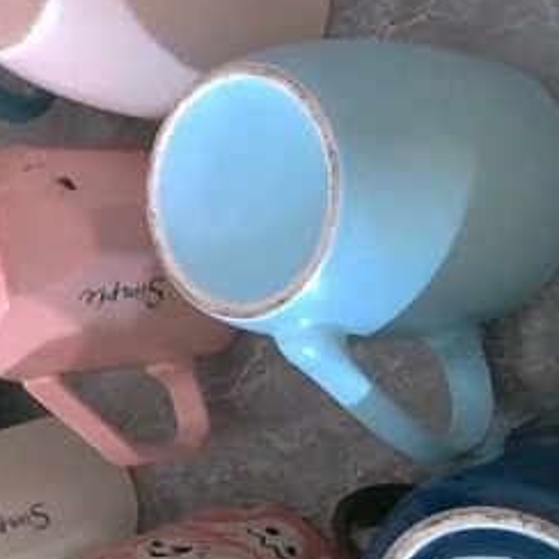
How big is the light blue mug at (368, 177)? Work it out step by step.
True span ~ 8.3 cm
Opposite edges: (290, 358), (425, 47)
Span in pixels = sqrt((425 - 290)**2 + (358 - 47)**2) = 339 px
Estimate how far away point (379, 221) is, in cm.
19.2
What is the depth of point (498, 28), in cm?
25.9
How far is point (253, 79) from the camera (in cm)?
19.5
